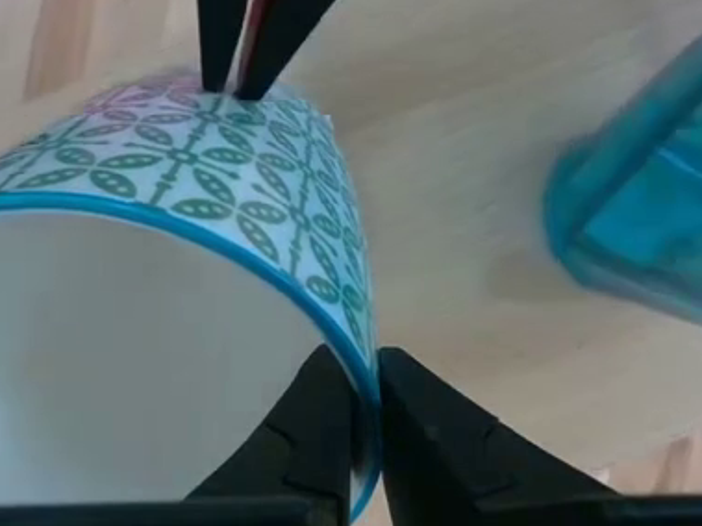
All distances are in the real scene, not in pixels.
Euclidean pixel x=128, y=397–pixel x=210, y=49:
7 centimetres
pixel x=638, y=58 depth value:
22 centimetres
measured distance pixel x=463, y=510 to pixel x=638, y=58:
20 centimetres
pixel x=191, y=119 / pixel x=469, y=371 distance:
14 centimetres
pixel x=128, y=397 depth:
13 centimetres
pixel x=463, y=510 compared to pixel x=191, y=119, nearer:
pixel x=463, y=510
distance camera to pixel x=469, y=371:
21 centimetres
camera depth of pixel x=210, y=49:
11 centimetres
